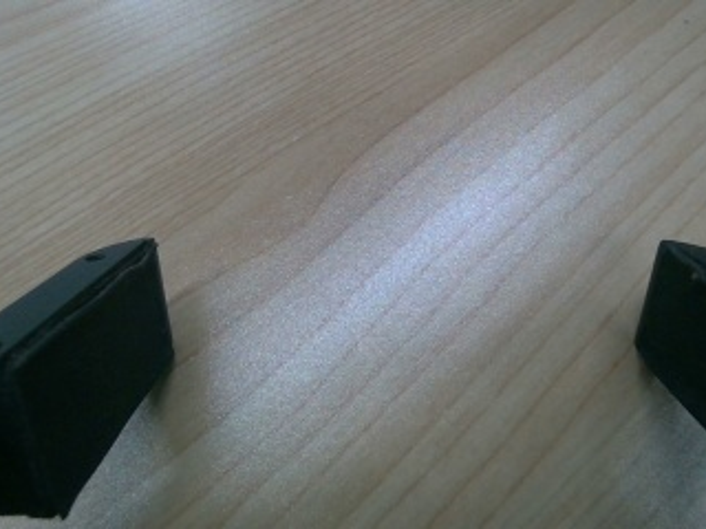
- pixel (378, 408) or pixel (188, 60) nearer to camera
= pixel (378, 408)
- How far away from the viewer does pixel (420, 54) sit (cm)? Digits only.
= 12.6
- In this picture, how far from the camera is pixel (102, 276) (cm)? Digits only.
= 7.0
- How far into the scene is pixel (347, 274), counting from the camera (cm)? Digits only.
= 10.3
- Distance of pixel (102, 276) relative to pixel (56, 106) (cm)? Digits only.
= 7.6
